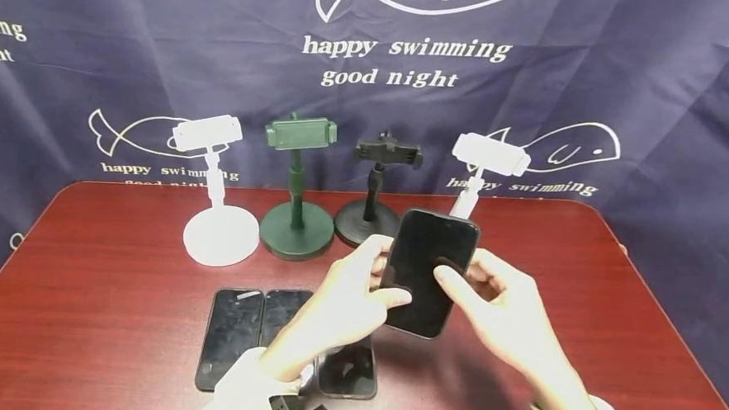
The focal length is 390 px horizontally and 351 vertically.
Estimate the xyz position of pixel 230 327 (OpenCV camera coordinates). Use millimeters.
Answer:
(-181, 186, 513)

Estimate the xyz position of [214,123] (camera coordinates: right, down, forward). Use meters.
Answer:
(-0.178, -0.108, 0.439)

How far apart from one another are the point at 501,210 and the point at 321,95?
419mm

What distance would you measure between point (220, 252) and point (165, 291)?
100 mm

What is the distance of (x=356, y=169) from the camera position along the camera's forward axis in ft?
2.262

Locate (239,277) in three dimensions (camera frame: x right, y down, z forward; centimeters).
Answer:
(-19.0, 12.4, 57.5)

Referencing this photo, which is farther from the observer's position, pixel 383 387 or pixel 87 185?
pixel 87 185

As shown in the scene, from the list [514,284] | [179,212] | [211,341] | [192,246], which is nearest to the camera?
[514,284]

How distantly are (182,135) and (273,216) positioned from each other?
255mm

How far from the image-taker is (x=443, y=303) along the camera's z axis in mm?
417

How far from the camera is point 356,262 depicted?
1.268 feet

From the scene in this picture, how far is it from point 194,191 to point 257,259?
22.9cm

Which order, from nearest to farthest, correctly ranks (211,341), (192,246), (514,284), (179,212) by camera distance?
1. (514,284)
2. (211,341)
3. (192,246)
4. (179,212)

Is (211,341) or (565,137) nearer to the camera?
(211,341)

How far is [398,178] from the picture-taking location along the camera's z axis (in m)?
0.704

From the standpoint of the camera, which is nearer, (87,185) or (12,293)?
(12,293)

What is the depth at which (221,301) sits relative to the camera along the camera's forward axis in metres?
0.543

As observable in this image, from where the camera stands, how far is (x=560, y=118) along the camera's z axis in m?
0.617

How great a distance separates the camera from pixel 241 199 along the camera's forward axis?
701 mm

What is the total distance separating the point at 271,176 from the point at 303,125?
0.878 ft

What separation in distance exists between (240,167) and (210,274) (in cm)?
20.9

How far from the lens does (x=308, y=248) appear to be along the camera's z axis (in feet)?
2.013

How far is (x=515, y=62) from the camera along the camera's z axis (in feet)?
1.728
